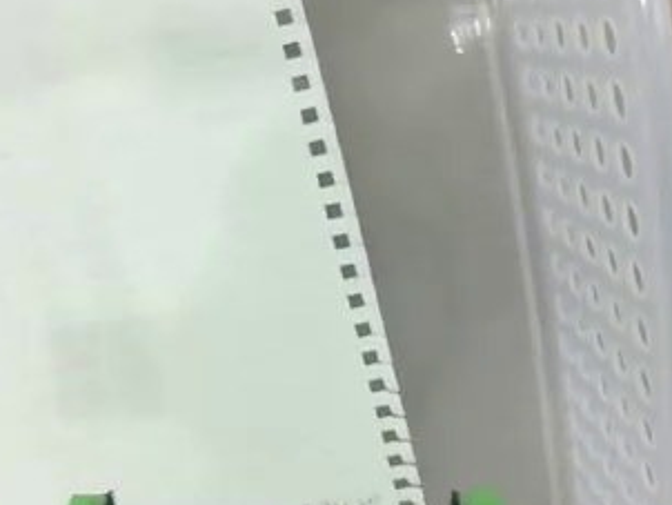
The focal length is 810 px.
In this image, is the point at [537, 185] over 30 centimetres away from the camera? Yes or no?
no

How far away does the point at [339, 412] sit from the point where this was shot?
22.4 centimetres

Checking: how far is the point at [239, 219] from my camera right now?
20.7 centimetres

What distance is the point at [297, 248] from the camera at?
21.0 centimetres

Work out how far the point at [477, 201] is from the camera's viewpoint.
21.1 centimetres

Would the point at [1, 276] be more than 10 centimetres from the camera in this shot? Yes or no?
yes

